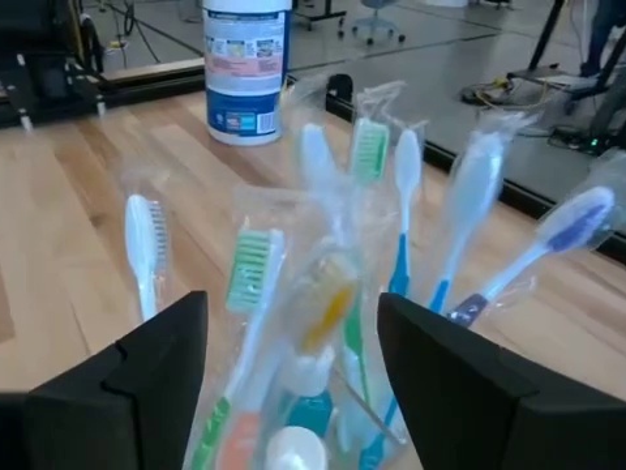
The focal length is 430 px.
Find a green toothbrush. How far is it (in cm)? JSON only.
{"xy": [260, 246], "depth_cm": 14.7}
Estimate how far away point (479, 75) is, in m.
3.69
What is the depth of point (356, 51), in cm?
411.4
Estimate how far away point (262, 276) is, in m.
0.15
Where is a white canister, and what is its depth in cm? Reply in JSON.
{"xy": [245, 24], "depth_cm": 47.3}
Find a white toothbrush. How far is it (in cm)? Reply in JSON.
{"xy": [471, 195], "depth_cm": 14.6}
